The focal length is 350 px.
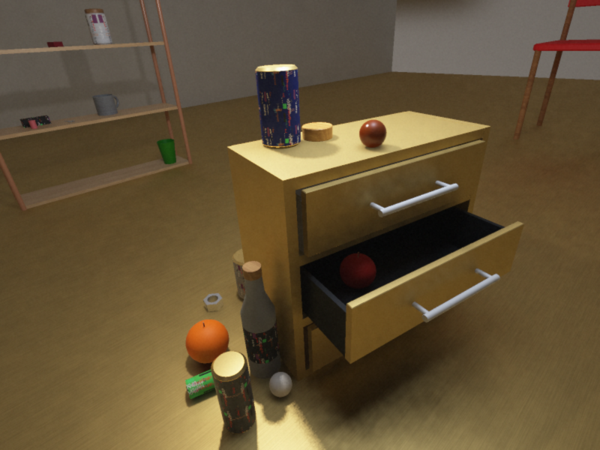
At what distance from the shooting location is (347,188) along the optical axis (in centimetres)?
49.7

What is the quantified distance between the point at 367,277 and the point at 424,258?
0.568 ft

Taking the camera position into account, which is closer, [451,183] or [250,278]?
[250,278]

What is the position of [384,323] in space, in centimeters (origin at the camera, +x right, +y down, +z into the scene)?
(12.0, 14.0, 49.7)

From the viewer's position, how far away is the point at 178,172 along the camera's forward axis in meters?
1.676

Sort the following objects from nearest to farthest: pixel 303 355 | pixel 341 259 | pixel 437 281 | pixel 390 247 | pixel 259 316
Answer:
pixel 437 281 → pixel 259 316 → pixel 303 355 → pixel 341 259 → pixel 390 247

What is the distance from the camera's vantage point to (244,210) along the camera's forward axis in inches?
24.17

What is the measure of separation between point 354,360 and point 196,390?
29.2cm

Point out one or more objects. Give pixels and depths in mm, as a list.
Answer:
- can (279,105): 537 mm
- ball (280,384): 591 mm

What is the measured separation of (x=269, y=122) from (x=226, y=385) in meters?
0.398

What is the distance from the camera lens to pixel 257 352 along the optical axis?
0.610 m

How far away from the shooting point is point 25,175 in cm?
173.2

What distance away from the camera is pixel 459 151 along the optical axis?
599 millimetres

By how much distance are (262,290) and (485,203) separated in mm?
989

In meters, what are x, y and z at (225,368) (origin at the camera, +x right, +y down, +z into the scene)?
(-0.108, 0.208, 0.505)

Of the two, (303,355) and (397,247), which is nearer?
(303,355)

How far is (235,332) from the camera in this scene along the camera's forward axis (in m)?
0.747

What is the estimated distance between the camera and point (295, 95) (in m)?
0.544
